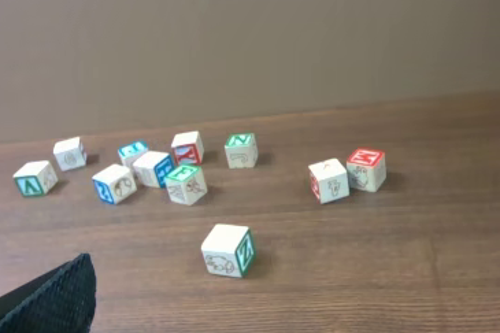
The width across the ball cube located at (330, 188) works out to 35 millimetres.
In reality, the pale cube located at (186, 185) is 40 millimetres wide.
